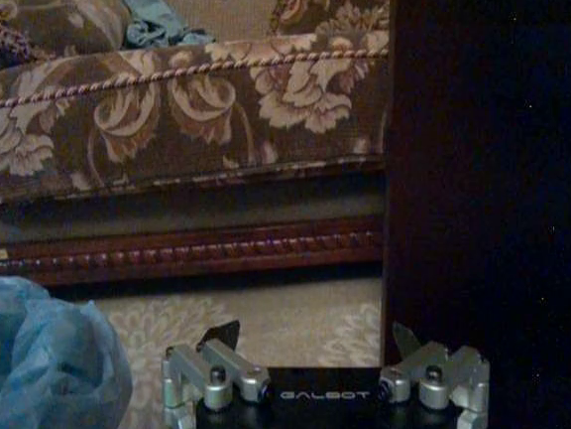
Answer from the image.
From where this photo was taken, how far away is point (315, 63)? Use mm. About 641 mm.
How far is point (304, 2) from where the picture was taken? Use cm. That's 118.9 cm.
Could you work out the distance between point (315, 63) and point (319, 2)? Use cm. That's roughly 65.2 cm.
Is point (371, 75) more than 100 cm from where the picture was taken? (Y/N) N
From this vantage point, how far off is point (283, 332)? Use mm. It's roughly 721 mm from the lens.
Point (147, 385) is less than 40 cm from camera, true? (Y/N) N
